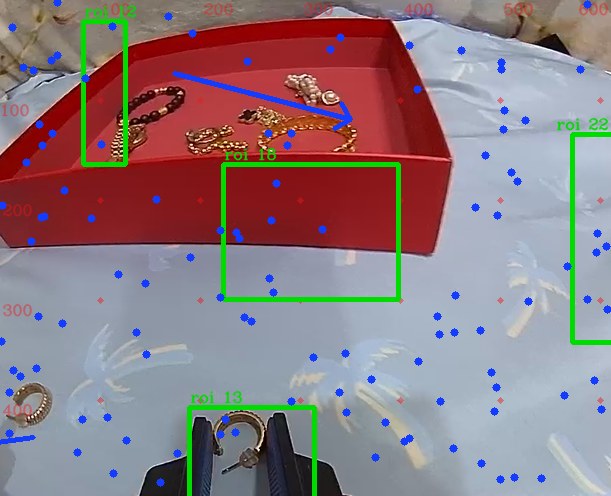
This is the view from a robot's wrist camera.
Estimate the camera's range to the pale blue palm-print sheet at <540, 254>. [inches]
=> The depth of the pale blue palm-print sheet at <540, 254> is 7.2 inches.
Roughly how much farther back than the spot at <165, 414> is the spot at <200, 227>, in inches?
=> The range offset of the spot at <200, 227> beyond the spot at <165, 414> is 2.3 inches.
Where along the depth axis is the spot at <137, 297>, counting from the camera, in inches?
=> The camera depth at the spot at <137, 297> is 6.6 inches.
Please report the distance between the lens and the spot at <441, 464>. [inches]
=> The spot at <441, 464> appears at a camera distance of 4.4 inches.
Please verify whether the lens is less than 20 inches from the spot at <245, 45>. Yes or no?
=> yes
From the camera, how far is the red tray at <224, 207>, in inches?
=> The camera sees the red tray at <224, 207> at a depth of 6.9 inches.
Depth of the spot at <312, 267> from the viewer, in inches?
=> The camera depth at the spot at <312, 267> is 7.0 inches.
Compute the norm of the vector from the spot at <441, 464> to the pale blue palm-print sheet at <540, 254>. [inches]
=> The distance from the spot at <441, 464> to the pale blue palm-print sheet at <540, 254> is 4.7 inches.
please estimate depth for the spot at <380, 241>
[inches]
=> The spot at <380, 241> appears at a camera distance of 7.1 inches.
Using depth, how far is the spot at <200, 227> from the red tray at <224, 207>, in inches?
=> Between the spot at <200, 227> and the red tray at <224, 207>, the distance is 0.7 inches.
